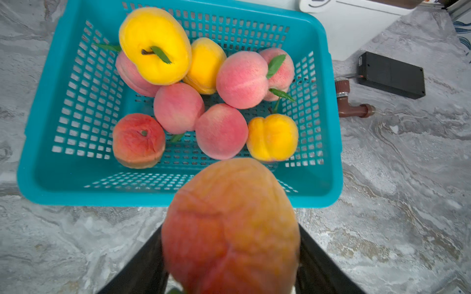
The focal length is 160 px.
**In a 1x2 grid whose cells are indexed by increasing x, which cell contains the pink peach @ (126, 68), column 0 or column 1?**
column 0

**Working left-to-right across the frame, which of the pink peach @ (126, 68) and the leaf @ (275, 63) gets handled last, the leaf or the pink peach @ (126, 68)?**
the leaf

